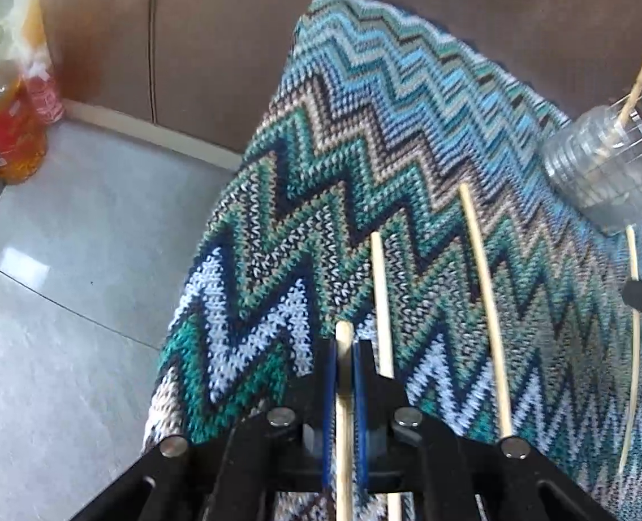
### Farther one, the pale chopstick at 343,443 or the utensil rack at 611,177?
The utensil rack, by depth.

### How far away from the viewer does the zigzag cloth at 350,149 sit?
It's roughly 19.9 cm from the lens.

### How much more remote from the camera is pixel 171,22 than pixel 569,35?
Around 12.2 cm, I think.

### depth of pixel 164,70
46.4 cm from the camera.

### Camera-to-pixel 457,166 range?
About 23.1 cm from the camera.

